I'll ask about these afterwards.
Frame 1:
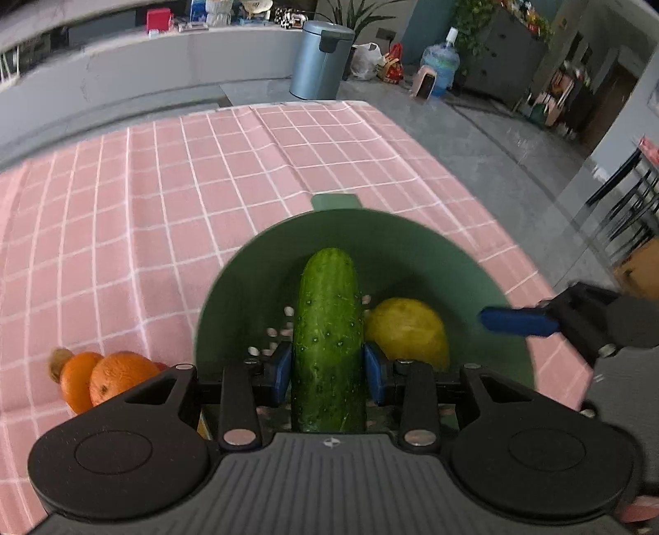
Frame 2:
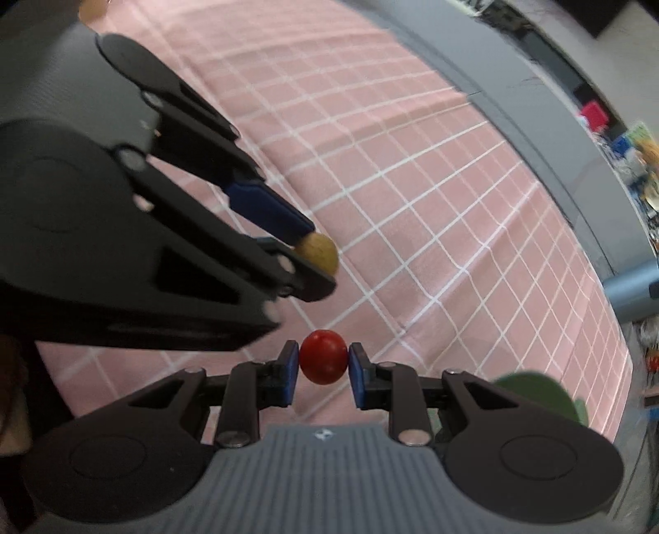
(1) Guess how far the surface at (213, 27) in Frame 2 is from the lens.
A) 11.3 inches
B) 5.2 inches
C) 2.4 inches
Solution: A) 11.3 inches
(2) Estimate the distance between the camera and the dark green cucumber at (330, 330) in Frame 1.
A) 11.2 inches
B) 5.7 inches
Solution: B) 5.7 inches
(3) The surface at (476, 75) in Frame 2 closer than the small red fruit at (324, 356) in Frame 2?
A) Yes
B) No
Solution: B) No
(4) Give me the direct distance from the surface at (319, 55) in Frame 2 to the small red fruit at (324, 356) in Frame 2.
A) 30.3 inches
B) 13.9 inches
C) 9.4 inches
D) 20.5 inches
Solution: B) 13.9 inches
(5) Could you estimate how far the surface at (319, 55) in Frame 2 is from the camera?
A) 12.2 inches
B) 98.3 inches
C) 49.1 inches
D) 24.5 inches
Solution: A) 12.2 inches
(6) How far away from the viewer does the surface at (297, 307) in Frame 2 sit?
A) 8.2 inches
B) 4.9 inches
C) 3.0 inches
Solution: A) 8.2 inches
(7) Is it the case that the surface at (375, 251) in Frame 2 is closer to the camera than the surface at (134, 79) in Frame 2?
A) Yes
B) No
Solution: B) No
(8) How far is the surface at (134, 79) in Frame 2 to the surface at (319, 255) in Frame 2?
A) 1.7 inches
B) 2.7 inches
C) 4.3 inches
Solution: C) 4.3 inches
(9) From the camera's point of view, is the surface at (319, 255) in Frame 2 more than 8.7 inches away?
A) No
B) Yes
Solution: A) No
